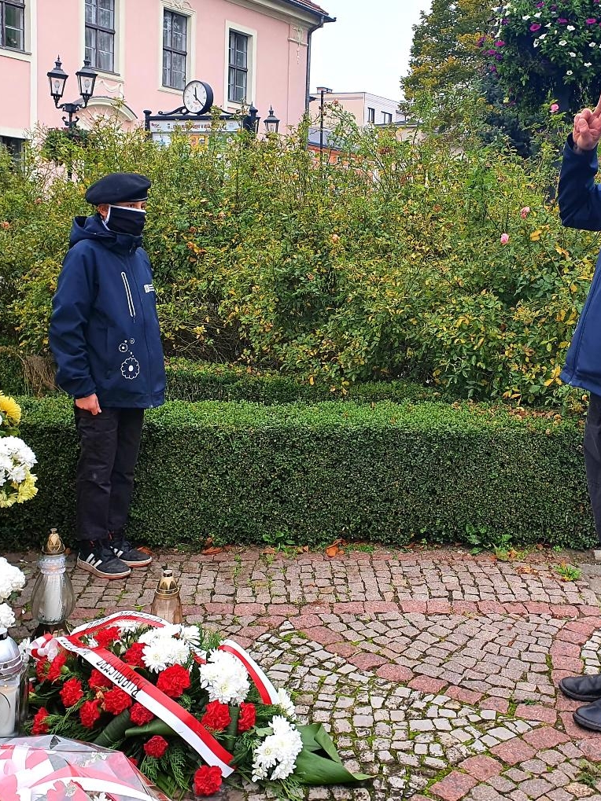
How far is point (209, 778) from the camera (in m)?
2.754
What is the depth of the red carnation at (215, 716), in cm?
288.9
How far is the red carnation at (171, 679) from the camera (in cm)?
291.2
